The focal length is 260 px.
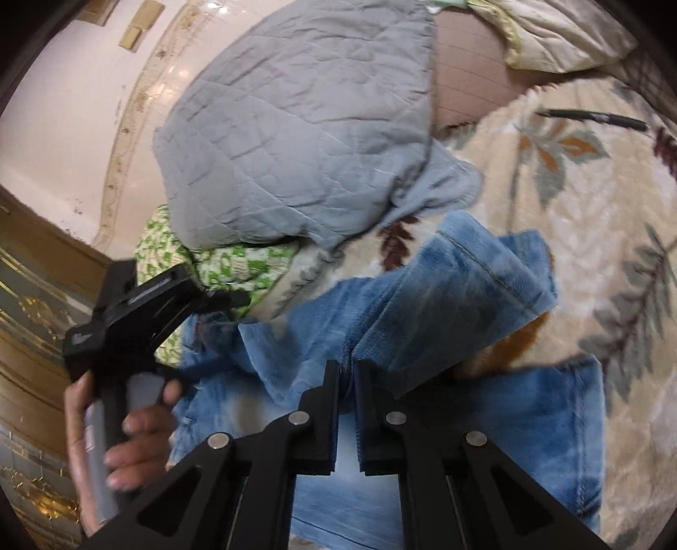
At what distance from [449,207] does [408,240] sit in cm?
5.4

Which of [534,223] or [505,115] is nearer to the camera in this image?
[534,223]

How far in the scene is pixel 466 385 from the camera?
150 millimetres

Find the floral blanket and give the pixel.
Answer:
(593,203)

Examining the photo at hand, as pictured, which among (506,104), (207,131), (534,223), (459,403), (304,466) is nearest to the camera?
(304,466)

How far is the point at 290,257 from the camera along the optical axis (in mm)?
409

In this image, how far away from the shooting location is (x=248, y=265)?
0.418m

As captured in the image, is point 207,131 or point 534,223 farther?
point 207,131

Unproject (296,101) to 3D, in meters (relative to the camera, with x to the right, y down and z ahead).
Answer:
(-0.051, -0.217, 0.224)

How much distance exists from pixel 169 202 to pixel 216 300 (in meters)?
0.457

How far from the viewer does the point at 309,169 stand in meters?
0.247

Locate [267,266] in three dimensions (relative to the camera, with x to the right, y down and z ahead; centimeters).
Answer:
(-12.6, -5.3, 41.8)

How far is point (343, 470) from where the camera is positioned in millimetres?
170

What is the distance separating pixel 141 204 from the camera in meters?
0.763

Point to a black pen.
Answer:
(594, 116)

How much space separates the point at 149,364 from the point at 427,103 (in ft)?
1.219

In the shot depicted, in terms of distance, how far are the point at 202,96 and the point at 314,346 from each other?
439mm

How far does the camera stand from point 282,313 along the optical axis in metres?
0.367

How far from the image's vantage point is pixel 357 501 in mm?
153
